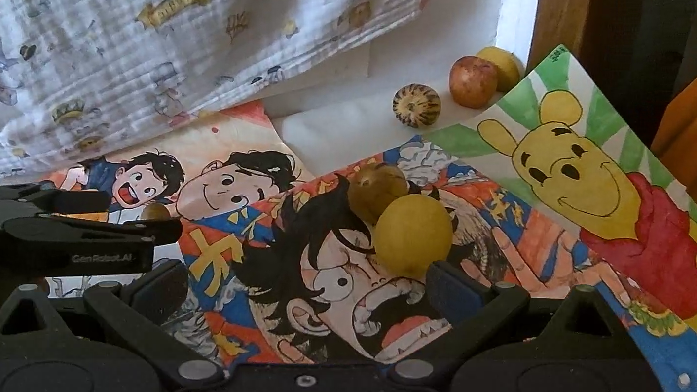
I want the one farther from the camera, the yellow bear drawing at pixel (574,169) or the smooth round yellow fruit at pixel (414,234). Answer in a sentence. Of the yellow bear drawing at pixel (574,169) and the smooth round yellow fruit at pixel (414,234), the one sitting further away is the yellow bear drawing.
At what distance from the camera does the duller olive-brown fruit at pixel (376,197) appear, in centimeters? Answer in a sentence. From the viewpoint of this photo, the duller olive-brown fruit at pixel (376,197) is 27.5 cm away.
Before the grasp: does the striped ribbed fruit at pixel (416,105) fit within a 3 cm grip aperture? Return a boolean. False
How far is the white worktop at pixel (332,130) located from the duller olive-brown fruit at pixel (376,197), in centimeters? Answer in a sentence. The direct distance between the white worktop at pixel (332,130) and the duller olive-brown fruit at pixel (376,197) works out to 14.3 cm.
